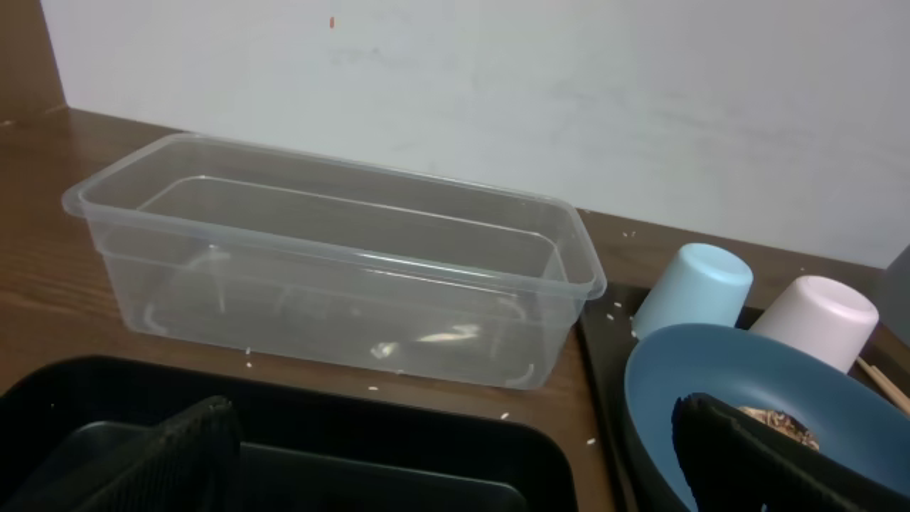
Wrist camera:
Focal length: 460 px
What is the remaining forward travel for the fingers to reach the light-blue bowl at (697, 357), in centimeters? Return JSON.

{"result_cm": 20.1}

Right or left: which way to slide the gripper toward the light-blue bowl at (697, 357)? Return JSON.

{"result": "right"}

